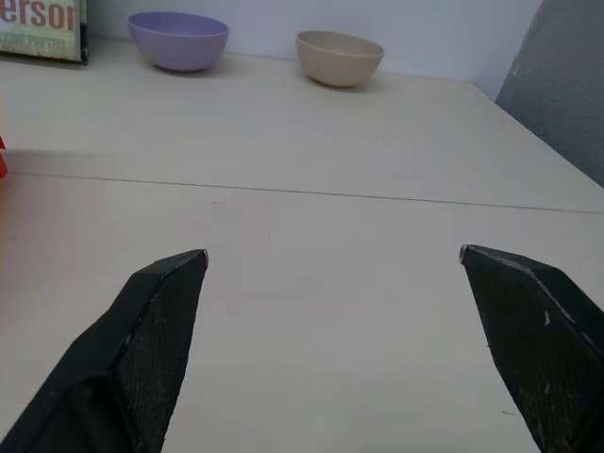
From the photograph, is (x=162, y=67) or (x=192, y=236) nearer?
(x=192, y=236)

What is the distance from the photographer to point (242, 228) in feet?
0.90

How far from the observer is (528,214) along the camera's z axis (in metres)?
0.35

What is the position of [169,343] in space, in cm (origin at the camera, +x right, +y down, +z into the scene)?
(-2.6, 2.4, 7.5)

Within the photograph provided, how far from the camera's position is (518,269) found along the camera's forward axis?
7.8cm

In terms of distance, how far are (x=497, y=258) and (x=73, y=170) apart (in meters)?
0.32

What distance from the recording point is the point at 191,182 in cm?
30.9

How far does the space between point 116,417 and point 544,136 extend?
72.0 cm

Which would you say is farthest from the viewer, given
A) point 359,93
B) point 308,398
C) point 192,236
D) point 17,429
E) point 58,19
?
point 359,93

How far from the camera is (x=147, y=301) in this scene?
0.223ft

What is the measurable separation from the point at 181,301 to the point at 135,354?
0.071 feet

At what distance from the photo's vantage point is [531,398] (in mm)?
72

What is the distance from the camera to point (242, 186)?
0.32 meters

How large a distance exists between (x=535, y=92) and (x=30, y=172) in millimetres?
727

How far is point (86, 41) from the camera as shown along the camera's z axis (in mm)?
459

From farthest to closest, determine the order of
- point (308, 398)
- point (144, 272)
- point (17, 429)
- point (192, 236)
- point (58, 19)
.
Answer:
point (58, 19) > point (192, 236) > point (308, 398) > point (144, 272) > point (17, 429)

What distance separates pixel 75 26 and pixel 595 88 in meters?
0.70

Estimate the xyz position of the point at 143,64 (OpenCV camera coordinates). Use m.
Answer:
(-0.211, -0.225, 0.509)

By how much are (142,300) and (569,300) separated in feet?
0.26

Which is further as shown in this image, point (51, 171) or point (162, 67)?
point (162, 67)

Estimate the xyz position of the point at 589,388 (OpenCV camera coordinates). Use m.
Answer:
(0.047, 0.026, 0.060)

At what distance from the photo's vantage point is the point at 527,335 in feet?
0.24

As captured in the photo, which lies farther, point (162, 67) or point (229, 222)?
point (162, 67)
